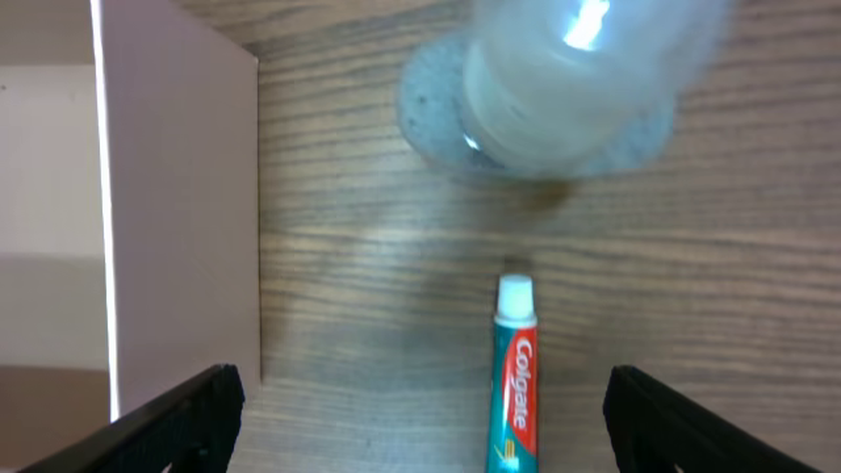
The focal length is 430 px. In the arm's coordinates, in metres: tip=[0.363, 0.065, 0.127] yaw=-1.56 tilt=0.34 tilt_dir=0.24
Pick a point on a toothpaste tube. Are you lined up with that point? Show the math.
Toothpaste tube: pixel (517, 381)
Spot straight below the gripper: (438, 276)
Error right in the picture ~ 0.040 m
Error up in the picture ~ -0.048 m
Picture right, in the arm's axes = (cos(yaw), sin(yaw)) = (cos(-1.56), sin(-1.56)) = (0.011, -1.000)
Picture up, in the arm's axes = (-sin(yaw), cos(yaw)) = (1.000, 0.011)
Move = error right * picture right + error up * picture up = 0.040 * (0.011, -1.000) + (-0.048) * (1.000, 0.011) = (-0.048, -0.041) m
Goal = tip + move = (0.363, 0.065) + (-0.048, -0.041) = (0.315, 0.024) m
Distance to move = sqrt((-0.048)**2 + (-0.041)**2) = 0.063 m
Lined up (within 0.02 m)? 0.063 >= 0.02, so no
